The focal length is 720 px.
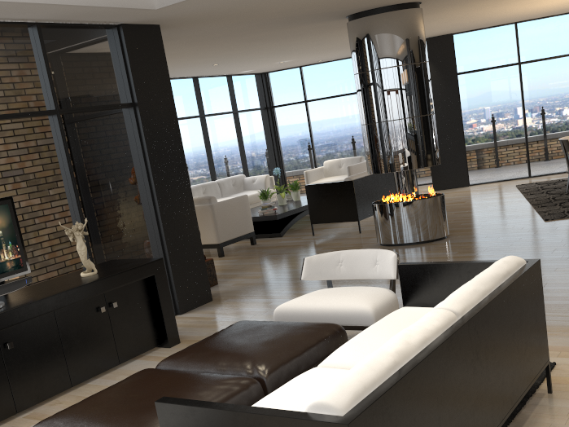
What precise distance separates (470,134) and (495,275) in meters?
10.3

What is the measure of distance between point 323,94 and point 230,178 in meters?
2.86

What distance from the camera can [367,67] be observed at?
8.44 m

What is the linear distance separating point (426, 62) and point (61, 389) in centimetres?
547

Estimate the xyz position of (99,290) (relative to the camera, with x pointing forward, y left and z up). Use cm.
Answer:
(536, 137, -57)

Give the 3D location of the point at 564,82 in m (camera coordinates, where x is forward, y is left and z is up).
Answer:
(12.74, -4.94, 2.29)

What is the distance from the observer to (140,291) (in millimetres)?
5801

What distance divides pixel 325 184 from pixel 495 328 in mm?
7183

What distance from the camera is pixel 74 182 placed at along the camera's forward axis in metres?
6.17

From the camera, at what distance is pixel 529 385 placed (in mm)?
3469

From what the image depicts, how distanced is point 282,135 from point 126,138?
8685 millimetres

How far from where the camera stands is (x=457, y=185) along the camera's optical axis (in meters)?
13.3

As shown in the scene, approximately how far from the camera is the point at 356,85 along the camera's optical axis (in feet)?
28.3

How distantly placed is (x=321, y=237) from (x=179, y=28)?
389cm

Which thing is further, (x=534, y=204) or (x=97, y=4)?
(x=534, y=204)

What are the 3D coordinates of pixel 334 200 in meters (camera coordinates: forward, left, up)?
(10.19, -0.70, 0.19)

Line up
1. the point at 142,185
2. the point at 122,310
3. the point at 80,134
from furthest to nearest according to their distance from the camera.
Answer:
the point at 142,185, the point at 80,134, the point at 122,310

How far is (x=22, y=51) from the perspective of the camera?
5936mm

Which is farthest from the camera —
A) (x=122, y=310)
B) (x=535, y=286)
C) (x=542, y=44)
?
(x=542, y=44)

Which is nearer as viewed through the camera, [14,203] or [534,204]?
[14,203]

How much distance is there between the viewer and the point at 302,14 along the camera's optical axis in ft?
25.7

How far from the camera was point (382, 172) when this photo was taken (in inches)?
337

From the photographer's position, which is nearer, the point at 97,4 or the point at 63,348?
the point at 63,348
